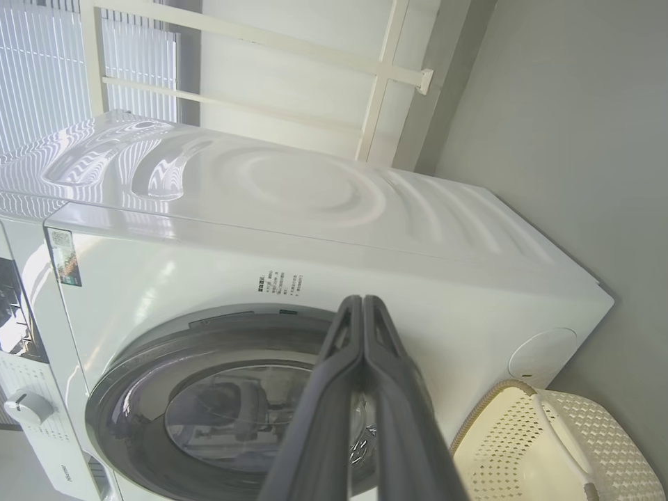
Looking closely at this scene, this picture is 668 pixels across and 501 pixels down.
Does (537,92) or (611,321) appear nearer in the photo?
(611,321)

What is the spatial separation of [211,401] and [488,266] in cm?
43.2

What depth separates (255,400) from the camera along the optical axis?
0.487m

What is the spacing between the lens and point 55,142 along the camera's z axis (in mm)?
493

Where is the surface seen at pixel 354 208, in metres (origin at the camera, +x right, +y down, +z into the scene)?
(0.030, -0.065, 0.537)

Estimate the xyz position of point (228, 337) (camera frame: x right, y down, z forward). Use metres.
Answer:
(-0.118, 0.097, 0.378)

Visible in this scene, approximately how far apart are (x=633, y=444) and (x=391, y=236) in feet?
1.372

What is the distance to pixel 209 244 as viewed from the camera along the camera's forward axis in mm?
363

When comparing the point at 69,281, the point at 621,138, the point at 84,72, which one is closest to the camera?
the point at 69,281

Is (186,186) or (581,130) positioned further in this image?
(581,130)

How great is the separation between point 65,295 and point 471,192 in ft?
2.472

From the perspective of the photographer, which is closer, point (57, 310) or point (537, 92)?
point (57, 310)

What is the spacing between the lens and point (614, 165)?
516 millimetres

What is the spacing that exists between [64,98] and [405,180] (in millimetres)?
1196

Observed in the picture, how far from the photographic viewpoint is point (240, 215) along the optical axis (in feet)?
1.415

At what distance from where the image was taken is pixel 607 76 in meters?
0.553

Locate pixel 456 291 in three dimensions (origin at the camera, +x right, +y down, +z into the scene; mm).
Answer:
(149, 50, 410)

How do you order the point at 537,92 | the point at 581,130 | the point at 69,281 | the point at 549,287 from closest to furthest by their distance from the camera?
the point at 69,281 → the point at 549,287 → the point at 581,130 → the point at 537,92

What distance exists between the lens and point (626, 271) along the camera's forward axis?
46.4 cm

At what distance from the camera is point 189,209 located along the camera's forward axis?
0.415 m

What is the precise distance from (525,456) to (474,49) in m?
1.048

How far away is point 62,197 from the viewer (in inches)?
14.85

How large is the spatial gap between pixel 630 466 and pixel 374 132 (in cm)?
114.4
